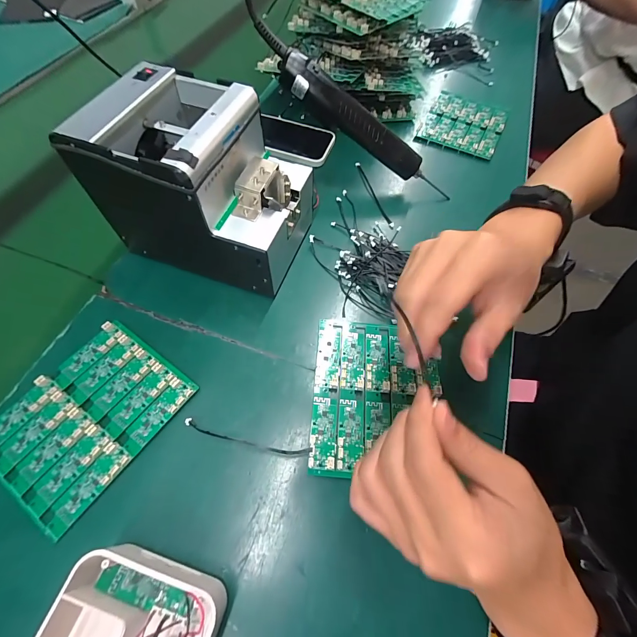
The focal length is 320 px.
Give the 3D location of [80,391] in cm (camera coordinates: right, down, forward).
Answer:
(-22.0, 6.7, 29.6)

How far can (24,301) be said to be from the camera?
0.373m

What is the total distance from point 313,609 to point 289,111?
23.27 inches

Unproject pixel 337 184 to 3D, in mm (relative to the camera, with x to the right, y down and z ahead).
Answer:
(28, -200, 476)

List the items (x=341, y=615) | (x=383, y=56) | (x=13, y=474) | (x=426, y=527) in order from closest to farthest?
1. (x=426, y=527)
2. (x=341, y=615)
3. (x=13, y=474)
4. (x=383, y=56)

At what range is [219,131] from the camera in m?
0.267

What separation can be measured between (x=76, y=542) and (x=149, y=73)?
0.400m

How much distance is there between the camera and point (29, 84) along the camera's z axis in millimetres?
537

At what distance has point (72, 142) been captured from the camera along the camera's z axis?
25.1 cm

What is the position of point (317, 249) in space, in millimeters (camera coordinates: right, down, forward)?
(-1, -85, 390)

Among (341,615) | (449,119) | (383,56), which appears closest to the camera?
(341,615)

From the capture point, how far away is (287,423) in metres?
0.298

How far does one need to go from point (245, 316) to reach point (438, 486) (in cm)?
24.7

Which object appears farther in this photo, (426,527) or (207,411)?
(207,411)

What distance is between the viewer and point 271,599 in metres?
0.237

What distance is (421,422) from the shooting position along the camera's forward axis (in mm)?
173

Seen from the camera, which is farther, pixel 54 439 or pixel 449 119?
pixel 449 119

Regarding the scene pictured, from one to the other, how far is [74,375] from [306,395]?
0.724 ft

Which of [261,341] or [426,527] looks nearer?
[426,527]

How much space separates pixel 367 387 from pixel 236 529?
0.161m

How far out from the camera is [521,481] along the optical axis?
17.5 centimetres

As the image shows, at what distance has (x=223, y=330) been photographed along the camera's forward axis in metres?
0.337

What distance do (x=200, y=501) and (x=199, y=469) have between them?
25mm
